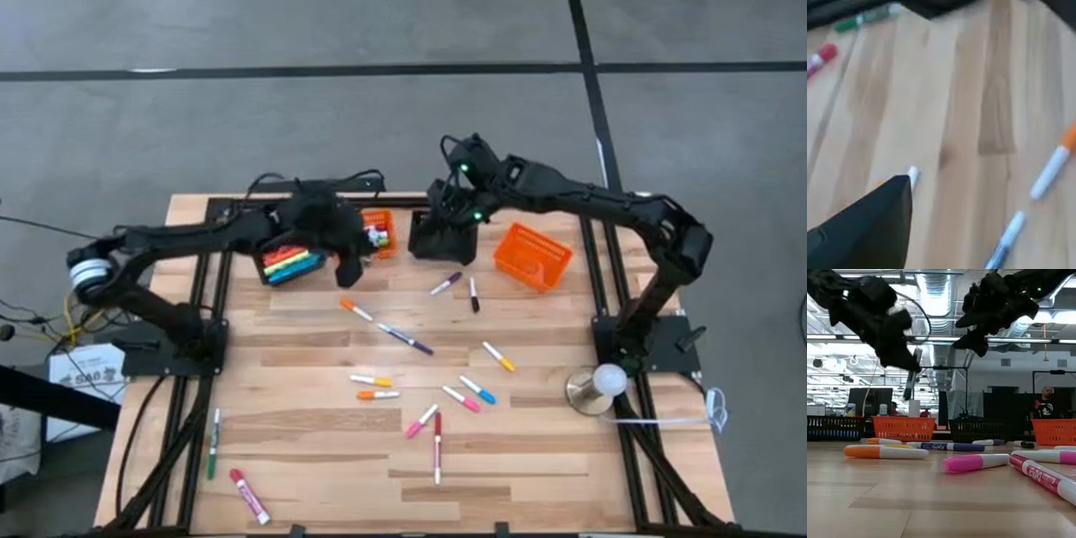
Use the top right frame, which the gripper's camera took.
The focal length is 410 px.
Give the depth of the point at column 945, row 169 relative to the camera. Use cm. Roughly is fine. ~41 cm
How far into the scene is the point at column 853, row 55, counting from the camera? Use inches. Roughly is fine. ~24 in
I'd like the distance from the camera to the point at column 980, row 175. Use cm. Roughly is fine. ~39 cm
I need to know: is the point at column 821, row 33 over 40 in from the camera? No
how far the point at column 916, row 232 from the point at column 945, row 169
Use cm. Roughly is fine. ~7 cm
